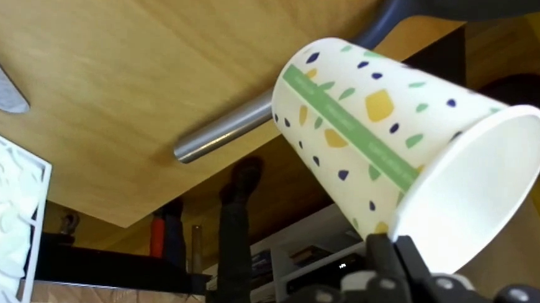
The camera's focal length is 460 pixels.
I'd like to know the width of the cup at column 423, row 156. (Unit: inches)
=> 2.7 in
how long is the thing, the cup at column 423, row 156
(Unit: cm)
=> 12.5 cm
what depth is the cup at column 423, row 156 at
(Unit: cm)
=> 15.1 cm
